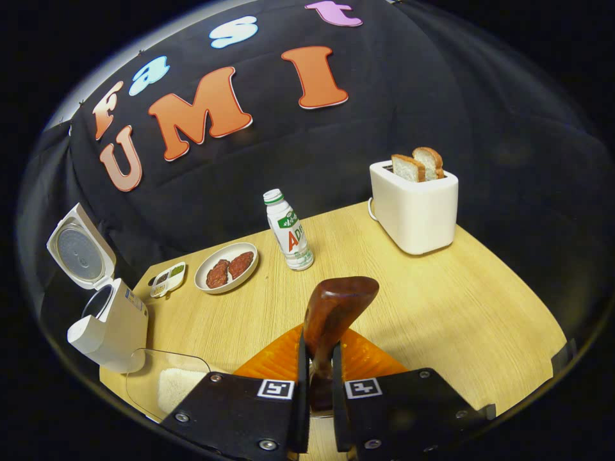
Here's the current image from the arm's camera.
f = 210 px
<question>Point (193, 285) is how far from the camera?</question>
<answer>0.523 metres.</answer>
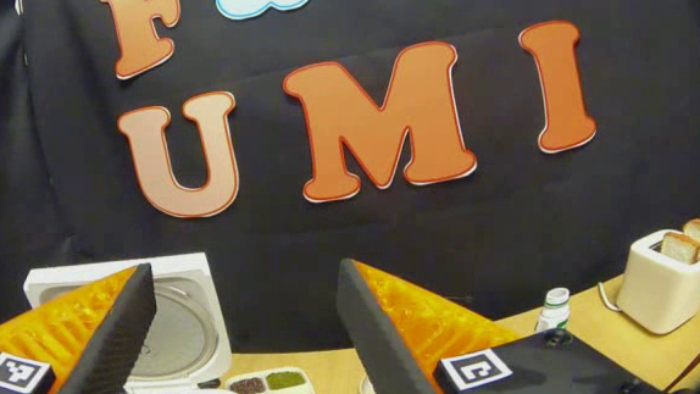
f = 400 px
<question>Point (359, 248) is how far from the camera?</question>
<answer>0.809 metres.</answer>
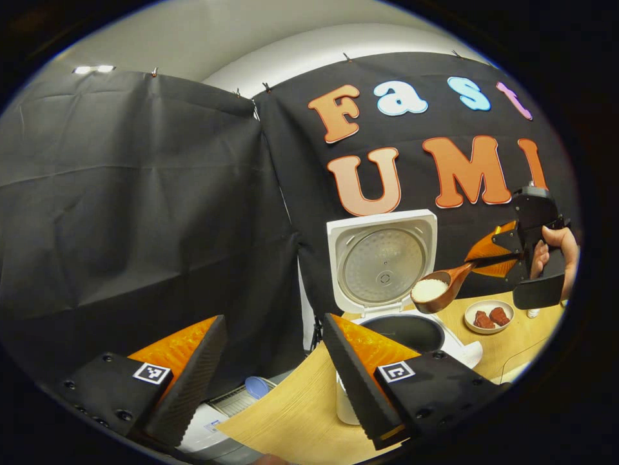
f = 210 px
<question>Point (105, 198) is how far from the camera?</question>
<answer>0.334 metres.</answer>
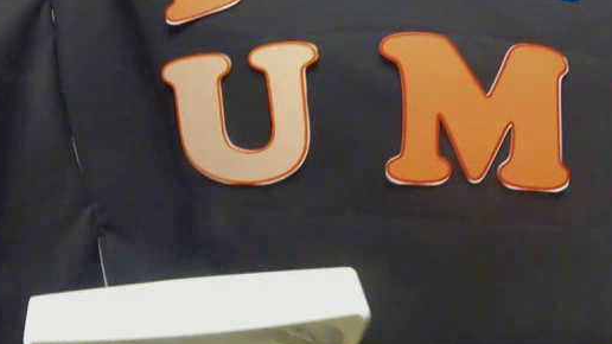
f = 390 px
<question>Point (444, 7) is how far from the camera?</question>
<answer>0.608 metres.</answer>
